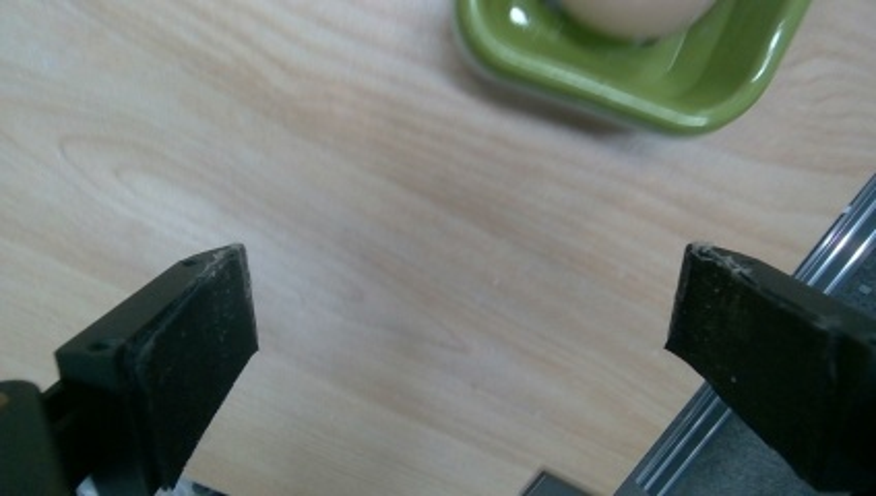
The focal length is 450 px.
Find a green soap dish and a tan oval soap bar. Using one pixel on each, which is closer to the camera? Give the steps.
Green soap dish: at (674, 85), depth ~ 14.4 cm
Tan oval soap bar: at (637, 21), depth ~ 12.3 cm
Compare the depths: 12.3 < 14.4
Answer: tan oval soap bar
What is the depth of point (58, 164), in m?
0.168
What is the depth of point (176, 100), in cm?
16.0
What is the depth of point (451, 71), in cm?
15.4
